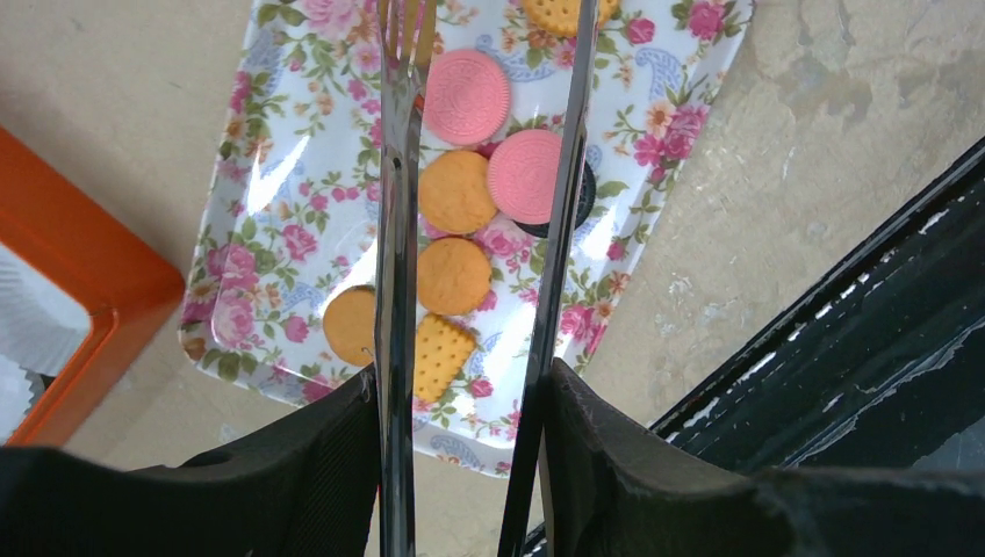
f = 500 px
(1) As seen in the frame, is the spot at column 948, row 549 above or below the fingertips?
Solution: Below.
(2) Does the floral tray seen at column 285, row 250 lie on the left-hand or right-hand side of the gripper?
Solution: Left.
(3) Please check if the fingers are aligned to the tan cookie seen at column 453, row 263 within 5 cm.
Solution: No.
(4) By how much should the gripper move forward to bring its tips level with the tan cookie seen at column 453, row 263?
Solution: 10.1 cm.
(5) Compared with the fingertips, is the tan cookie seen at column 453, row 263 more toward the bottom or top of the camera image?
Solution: Top.
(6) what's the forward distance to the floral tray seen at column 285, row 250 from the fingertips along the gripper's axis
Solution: 11.2 cm.
